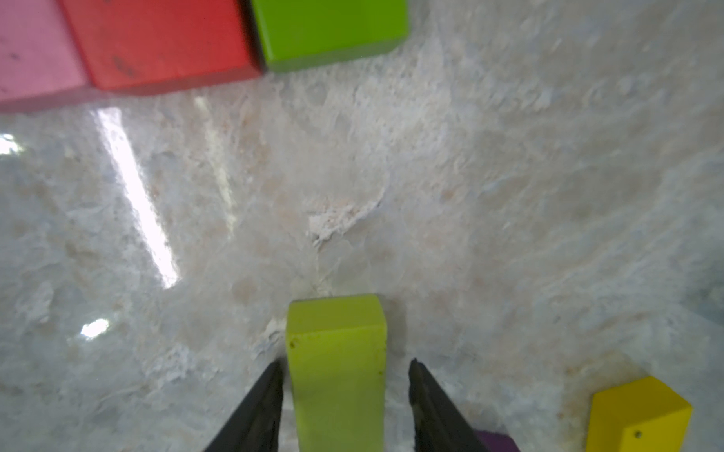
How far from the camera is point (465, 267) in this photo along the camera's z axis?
0.312 ft

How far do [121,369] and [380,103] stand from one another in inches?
4.59

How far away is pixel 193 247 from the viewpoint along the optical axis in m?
0.076

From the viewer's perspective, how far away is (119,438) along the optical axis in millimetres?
95

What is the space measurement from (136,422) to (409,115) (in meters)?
0.138

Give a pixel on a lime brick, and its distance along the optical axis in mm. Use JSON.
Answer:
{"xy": [336, 368], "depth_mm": 80}

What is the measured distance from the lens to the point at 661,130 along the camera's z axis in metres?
0.090

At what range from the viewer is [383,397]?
8.8 centimetres

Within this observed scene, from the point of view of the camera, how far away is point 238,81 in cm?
6.3

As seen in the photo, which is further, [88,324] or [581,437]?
[581,437]

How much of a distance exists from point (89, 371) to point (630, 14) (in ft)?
0.632

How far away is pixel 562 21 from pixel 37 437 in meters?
0.211

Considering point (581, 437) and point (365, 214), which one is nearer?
point (365, 214)

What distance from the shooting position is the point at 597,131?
0.086m

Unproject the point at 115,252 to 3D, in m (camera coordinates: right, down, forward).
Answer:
(-0.072, 0.007, 0.073)

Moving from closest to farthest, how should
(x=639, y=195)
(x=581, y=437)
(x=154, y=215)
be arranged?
(x=154, y=215) → (x=639, y=195) → (x=581, y=437)

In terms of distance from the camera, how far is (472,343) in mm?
108

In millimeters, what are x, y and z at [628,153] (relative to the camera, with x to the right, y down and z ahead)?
(87, -22, 91)
